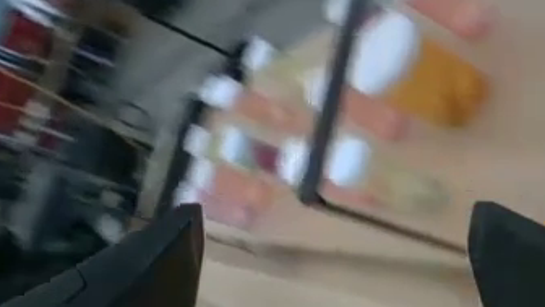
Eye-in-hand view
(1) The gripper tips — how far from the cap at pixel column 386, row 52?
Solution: It's 6.0in.
